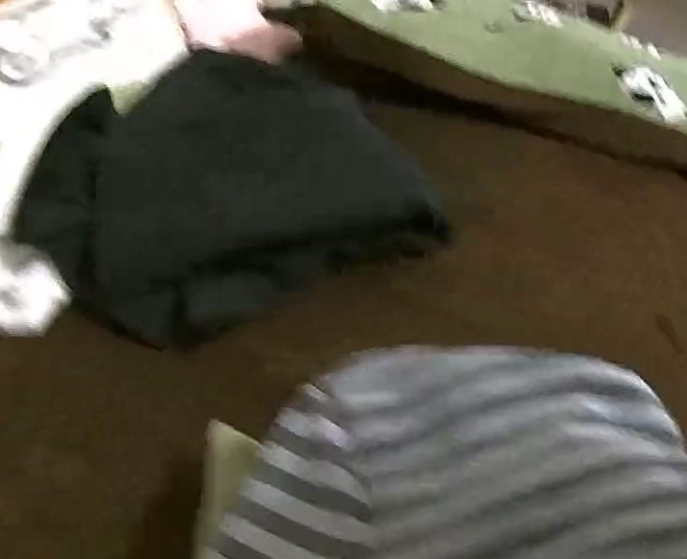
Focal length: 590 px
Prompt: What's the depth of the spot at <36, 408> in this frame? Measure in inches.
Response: The depth is 15.7in.

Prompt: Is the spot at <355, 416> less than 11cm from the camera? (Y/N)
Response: N

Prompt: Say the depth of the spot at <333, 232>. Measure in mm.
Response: Estimated at 491mm.

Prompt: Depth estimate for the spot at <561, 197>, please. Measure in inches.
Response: It's 26.5in away.

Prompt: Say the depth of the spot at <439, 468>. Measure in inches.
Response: It's roughly 8.6in from the lens.

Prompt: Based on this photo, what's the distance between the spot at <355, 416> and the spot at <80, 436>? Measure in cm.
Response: Looks like 23.9cm.

